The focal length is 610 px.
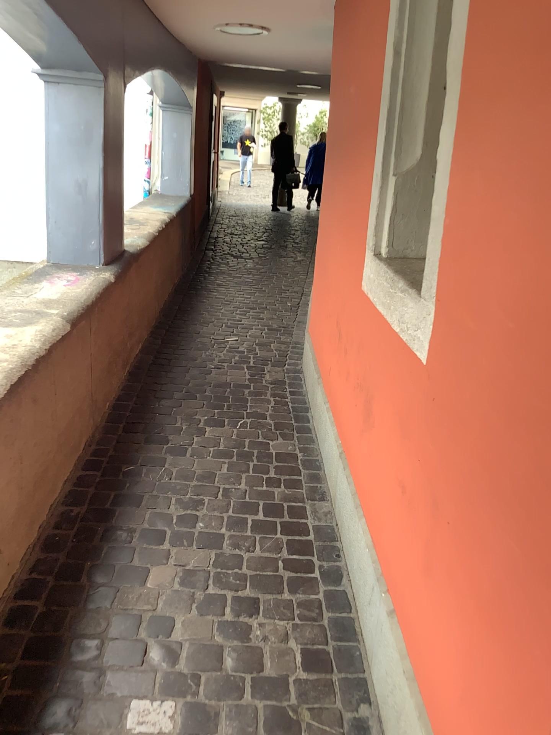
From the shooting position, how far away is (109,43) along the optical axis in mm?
2645

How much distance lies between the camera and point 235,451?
8.62 feet

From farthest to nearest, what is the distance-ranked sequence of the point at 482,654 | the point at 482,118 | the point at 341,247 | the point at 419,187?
the point at 341,247 > the point at 419,187 > the point at 482,118 > the point at 482,654

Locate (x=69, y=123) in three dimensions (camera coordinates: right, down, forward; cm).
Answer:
(-96, -110, 284)

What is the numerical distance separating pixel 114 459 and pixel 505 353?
1880mm

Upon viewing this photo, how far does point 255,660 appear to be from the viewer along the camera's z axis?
5.24ft

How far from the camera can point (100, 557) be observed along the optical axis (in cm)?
193

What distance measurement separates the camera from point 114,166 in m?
2.94

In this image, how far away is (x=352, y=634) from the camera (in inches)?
67.1

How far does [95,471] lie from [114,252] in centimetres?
121

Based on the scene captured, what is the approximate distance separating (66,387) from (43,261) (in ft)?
3.39

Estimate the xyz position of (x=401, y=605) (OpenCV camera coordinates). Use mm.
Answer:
(298, 577, 1432)

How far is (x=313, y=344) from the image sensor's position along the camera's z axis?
10.5 feet

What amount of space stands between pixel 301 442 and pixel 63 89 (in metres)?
1.93

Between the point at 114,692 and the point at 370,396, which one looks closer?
the point at 114,692

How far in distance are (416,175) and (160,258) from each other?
8.65ft

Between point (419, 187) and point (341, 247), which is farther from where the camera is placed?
point (341, 247)

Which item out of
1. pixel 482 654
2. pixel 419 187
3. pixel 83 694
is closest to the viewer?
pixel 482 654

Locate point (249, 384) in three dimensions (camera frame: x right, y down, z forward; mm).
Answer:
(-134, 137, 3316)

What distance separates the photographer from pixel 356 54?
2.30 m

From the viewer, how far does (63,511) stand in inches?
84.4

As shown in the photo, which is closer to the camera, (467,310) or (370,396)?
(467,310)

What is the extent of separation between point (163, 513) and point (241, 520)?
0.28 metres
